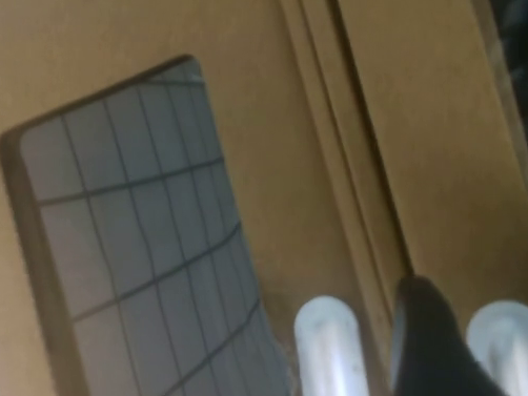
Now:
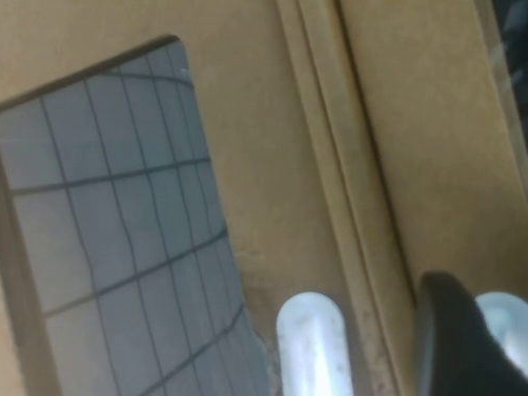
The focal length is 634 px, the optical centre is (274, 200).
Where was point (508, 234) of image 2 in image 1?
[509, 241]
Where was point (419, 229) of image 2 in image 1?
[426, 237]
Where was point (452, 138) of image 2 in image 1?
[456, 151]
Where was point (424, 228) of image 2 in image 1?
[431, 236]
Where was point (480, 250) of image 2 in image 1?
[483, 256]
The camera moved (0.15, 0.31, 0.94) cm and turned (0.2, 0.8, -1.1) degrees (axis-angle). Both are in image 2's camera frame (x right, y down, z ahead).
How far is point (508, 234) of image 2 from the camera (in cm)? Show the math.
In image 1: (509, 241)
Lens distortion: small
Corrected for the turn = (509, 241) rotated by (-0.2, -0.8, 1.1) degrees = (498, 247)
Shift in y = 247 - 234 = 13 px
Pixels from centre = 247 - 200 = 47 px
Depth = (focal length · move down - pixels from centre · move ahead) / shift = (634 · 0.31 - 47 · 0.94) / 13 = (196.54 - 44.18) / 13 = 152.36 / 13 = 11.7 cm
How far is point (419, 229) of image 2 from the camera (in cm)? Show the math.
In image 1: (426, 237)
Lens distortion: small
Corrected for the turn = (426, 237) rotated by (-0.2, -0.8, 1.1) degrees = (416, 242)
Shift in y = 242 - 229 = 13 px
Pixels from centre = 242 - 200 = 42 px
Depth = (focal length · move down - pixels from centre · move ahead) / shift = (634 · 0.31 - 42 · 0.94) / 13 = (196.54 - 39.48) / 13 = 157.06 / 13 = 12.1 cm
